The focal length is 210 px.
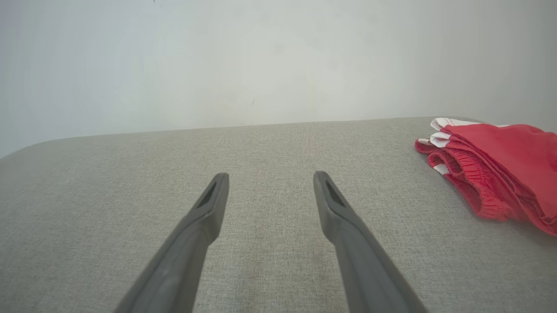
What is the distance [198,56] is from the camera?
1.697 feet

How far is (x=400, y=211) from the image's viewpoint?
8.18 inches

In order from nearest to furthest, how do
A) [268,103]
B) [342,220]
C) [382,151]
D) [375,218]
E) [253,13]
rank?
[342,220]
[375,218]
[382,151]
[253,13]
[268,103]

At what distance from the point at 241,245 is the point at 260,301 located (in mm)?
50

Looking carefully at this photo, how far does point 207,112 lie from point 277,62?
0.234 metres

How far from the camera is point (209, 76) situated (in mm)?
541

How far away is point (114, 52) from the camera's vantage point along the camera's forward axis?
1.705 feet

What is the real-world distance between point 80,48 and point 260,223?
2.263 feet

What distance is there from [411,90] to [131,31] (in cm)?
70.5

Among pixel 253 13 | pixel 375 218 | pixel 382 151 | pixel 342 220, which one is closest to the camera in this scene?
pixel 342 220

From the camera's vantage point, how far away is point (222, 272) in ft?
0.558

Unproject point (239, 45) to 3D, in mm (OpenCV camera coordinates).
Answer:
(-96, -301, 500)

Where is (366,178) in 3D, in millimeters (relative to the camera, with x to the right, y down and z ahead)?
(102, 7, 251)

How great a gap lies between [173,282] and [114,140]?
1.485ft

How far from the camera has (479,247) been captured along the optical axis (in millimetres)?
171

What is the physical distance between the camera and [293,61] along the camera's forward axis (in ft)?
1.685

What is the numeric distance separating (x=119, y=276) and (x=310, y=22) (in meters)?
0.554

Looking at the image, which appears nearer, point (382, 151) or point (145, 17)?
point (382, 151)

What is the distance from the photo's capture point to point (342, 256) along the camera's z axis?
2.90 inches

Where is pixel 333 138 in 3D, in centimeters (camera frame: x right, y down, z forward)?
(8.7, -5.6, 34.6)

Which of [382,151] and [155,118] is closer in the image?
[382,151]

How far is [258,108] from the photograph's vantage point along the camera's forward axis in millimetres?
578

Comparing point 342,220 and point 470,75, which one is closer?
point 342,220
